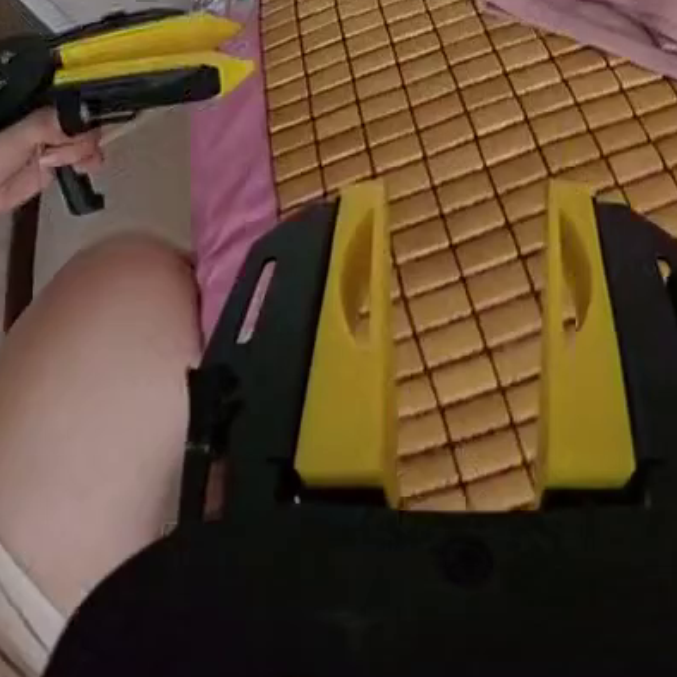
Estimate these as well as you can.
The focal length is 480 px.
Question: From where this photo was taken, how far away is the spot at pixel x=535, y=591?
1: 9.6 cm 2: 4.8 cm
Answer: 2

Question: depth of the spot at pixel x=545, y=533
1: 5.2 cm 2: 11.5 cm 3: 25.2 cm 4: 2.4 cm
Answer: 1

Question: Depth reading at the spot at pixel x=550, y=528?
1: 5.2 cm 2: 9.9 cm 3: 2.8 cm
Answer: 1

